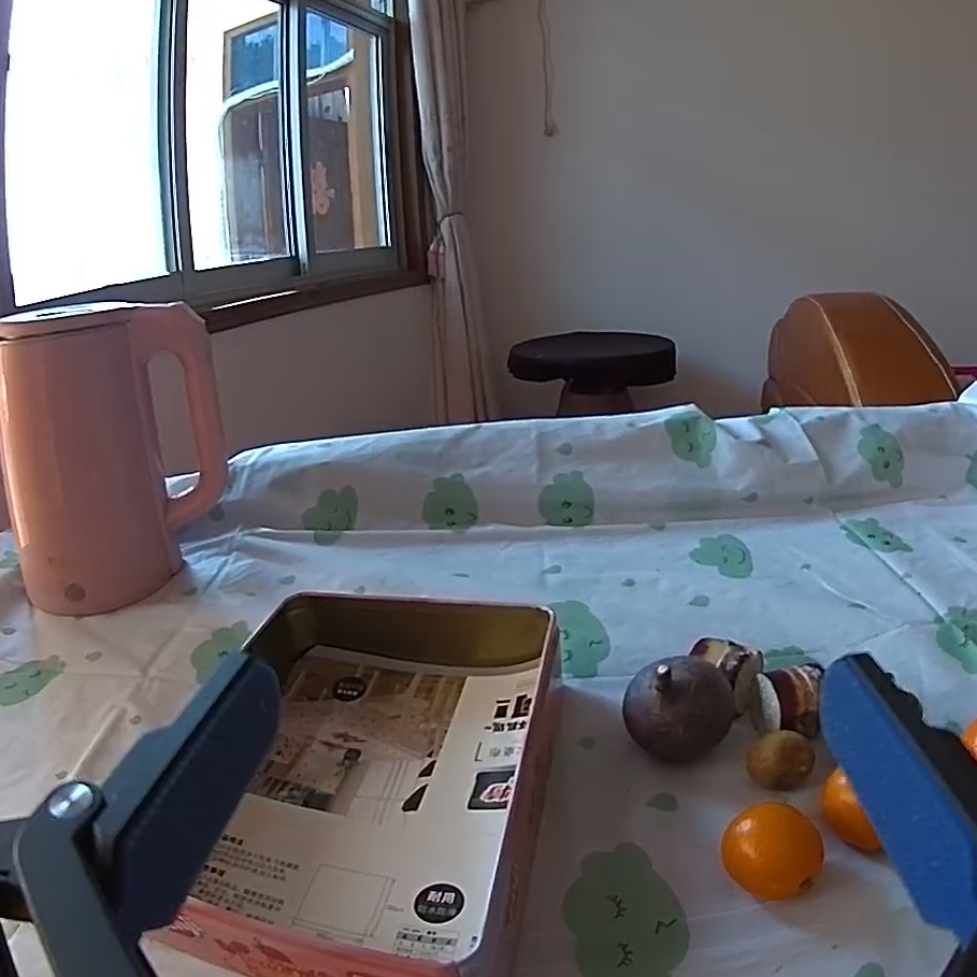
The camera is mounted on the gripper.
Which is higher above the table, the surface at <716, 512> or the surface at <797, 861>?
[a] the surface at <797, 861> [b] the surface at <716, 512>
a
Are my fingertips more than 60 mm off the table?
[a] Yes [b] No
a
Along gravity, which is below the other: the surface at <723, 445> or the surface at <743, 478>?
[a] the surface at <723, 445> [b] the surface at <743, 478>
b
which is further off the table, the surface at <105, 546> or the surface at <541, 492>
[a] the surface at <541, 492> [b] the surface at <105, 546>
b
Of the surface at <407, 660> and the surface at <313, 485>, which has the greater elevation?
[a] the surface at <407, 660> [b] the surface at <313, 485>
b
